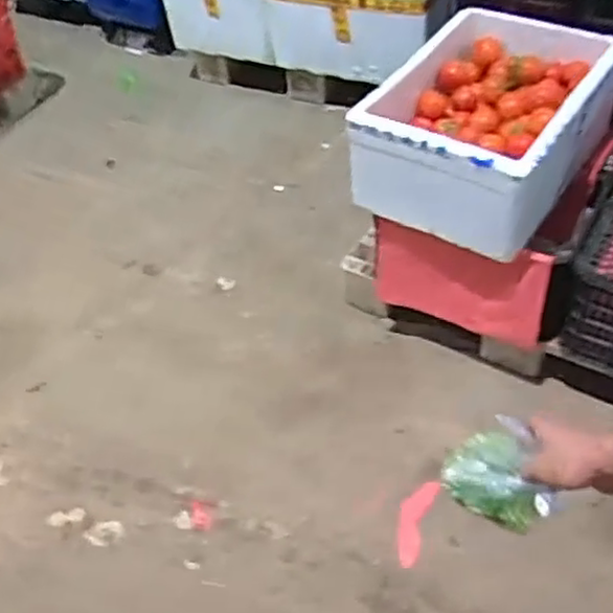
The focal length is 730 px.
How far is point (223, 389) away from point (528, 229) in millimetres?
881

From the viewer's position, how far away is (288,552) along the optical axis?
1558 millimetres

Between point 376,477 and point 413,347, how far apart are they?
0.456 metres

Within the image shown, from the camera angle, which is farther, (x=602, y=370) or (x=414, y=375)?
(x=414, y=375)

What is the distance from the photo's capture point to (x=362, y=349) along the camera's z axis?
2016 mm

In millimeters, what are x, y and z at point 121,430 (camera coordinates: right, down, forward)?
(-468, 315, 1875)

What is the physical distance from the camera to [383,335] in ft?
6.369

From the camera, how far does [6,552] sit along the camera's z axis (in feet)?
5.390

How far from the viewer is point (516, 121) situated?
1.585 metres

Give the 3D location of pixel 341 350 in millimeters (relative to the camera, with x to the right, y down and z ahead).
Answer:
(97, 122, 2009)

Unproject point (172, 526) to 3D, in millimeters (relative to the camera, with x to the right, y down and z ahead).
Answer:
(-297, 487, 1625)

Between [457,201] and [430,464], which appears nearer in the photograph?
[457,201]

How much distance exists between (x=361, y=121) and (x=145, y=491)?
950 millimetres

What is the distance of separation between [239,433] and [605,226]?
979mm

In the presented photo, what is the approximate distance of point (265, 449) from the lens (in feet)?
5.716

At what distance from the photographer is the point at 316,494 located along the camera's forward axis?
165.0cm

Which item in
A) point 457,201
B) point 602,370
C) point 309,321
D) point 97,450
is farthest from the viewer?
point 309,321

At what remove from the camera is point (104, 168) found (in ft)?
8.207

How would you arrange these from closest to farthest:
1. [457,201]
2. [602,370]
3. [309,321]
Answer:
[457,201]
[602,370]
[309,321]

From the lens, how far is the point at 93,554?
1.611 metres

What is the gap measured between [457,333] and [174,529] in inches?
33.05

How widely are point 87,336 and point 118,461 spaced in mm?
406
